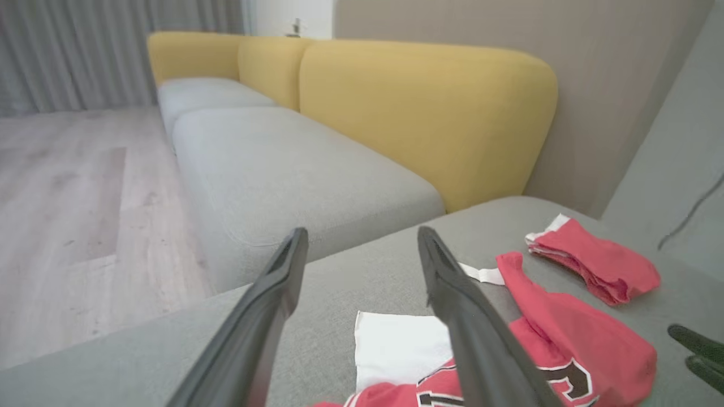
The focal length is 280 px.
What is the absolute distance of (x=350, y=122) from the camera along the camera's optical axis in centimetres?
111.2

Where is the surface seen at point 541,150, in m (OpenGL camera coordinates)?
(0.547, 0.201, -0.834)

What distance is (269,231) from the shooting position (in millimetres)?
512

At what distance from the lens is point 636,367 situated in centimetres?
25.6

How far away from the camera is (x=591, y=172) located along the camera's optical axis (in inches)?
29.36

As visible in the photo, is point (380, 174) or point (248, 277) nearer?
point (248, 277)

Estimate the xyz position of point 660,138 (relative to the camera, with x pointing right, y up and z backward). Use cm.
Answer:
(90.4, 23.7, -78.8)

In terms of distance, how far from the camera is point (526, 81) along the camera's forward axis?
639 mm

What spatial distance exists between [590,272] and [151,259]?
1.144 m

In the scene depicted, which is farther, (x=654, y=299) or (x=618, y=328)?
(x=654, y=299)

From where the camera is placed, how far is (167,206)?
116.7 cm

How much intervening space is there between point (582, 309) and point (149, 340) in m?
0.485

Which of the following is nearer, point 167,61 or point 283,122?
point 283,122

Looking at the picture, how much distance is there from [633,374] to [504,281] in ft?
0.475

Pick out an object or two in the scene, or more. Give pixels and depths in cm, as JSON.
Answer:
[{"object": "wooden floor", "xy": [68, 198], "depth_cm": 115.6}, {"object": "yellow backrest", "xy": [429, 113], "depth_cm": 77.8}]

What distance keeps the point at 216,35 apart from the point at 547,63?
7.956 feet

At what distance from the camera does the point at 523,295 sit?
312 millimetres

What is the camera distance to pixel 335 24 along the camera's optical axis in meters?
1.565
